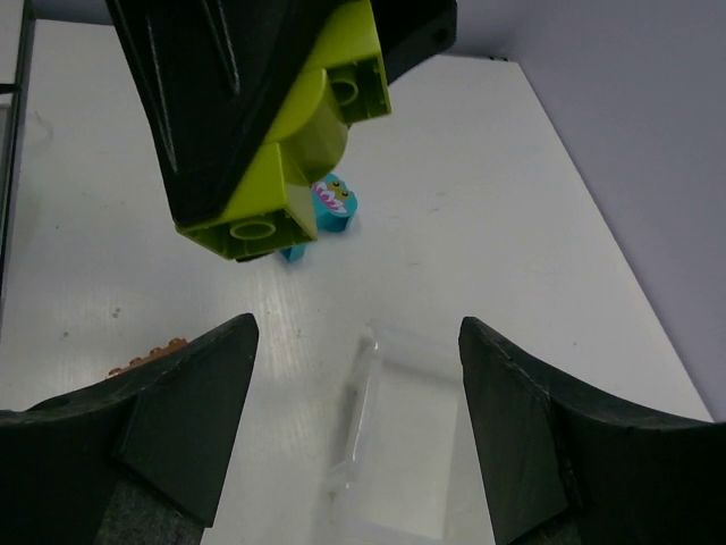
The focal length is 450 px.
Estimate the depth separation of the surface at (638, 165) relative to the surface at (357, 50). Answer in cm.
My estimate is 45.1 cm.

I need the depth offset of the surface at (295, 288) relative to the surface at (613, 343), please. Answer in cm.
-7.5 cm.

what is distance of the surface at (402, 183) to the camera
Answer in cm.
55.3 cm.

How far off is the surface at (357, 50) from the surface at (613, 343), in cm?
Straight line: 51.3 cm.

